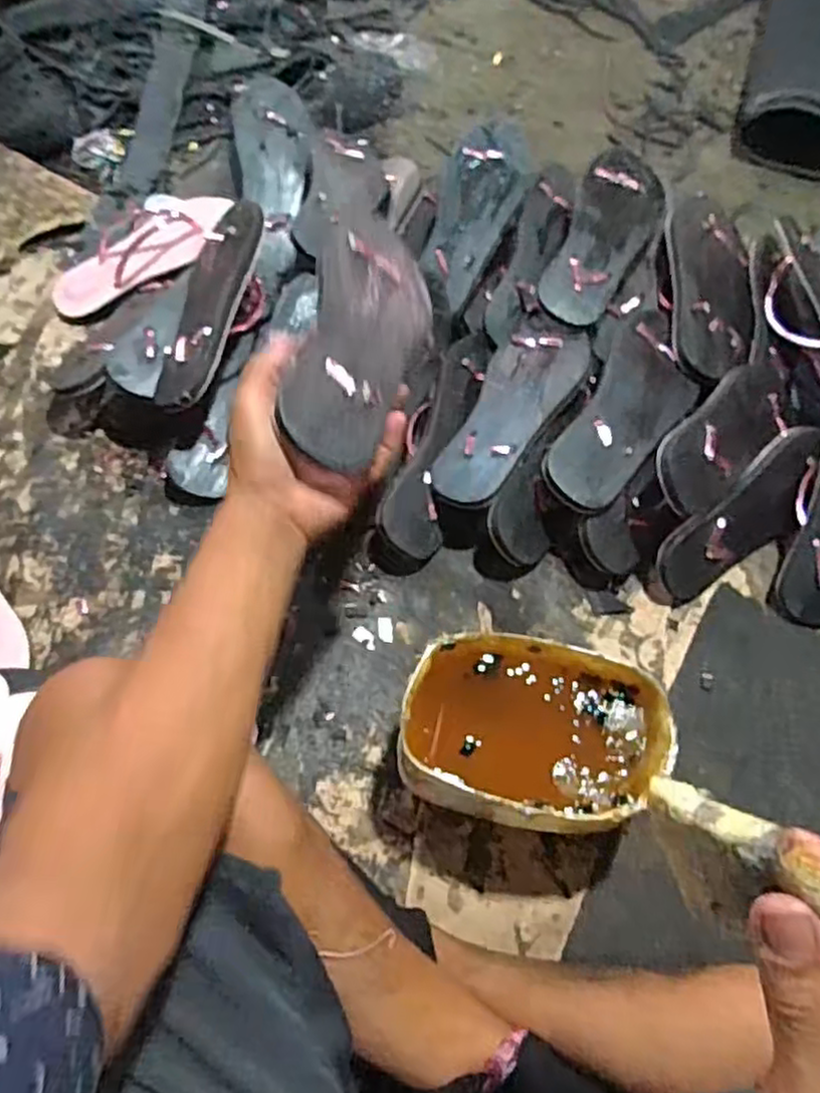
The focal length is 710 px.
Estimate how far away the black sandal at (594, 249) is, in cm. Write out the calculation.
Edge pixels: (639, 159), (568, 326)
Physical size ≈ 19.4 cm
Size in pixels = sqrt((639 - 568)^2 + (326 - 159)^2) = 181 px
Depth = focal length * physical size / size in pixels = 710 * 19.4 / 181 = 76.1 cm
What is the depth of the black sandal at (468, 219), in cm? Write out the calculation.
Edge pixels: (519, 130), (433, 303)
Physical size ≈ 21.0 cm
Size in pixels = sqrt((519 - 433)^2 + (303 - 130)^2) = 193 px
Depth = focal length * physical size / size in pixels = 710 * 21.0 / 193 = 77.3 cm
